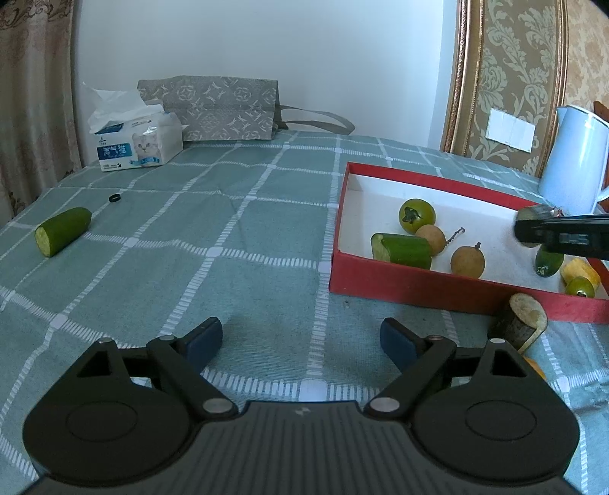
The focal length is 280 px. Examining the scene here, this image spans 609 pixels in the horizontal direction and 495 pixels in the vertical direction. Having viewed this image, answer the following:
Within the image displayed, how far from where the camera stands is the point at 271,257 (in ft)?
0.733

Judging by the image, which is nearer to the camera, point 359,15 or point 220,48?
point 359,15

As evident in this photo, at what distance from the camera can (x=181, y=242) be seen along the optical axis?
23.3cm

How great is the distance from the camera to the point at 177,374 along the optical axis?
7.1 cm

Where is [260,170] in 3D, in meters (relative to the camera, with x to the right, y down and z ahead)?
(-0.058, -0.116, 0.379)

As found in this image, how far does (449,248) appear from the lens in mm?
243

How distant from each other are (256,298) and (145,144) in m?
0.342

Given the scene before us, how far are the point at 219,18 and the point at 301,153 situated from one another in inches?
22.58

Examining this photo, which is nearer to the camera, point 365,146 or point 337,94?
point 365,146

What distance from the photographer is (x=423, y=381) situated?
0.225ft

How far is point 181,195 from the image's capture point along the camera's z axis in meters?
0.308

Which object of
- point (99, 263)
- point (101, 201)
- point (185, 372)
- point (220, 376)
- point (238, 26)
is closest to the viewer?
point (185, 372)

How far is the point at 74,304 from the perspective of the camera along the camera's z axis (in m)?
0.161

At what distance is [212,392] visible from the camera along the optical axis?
2.58 inches

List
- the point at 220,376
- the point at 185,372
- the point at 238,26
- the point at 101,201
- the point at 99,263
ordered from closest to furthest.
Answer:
the point at 185,372 < the point at 220,376 < the point at 99,263 < the point at 101,201 < the point at 238,26

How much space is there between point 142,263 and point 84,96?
1033mm

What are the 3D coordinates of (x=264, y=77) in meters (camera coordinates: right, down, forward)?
(-0.106, -0.496, 0.684)

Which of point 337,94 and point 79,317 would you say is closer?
point 79,317

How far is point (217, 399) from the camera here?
2.46 inches

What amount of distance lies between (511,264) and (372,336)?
0.605 feet

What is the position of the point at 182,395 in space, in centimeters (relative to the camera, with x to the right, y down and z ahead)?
(-3.1, 3.7, 6.4)

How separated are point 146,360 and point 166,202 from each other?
0.249 meters

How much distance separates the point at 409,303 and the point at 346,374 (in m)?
0.072
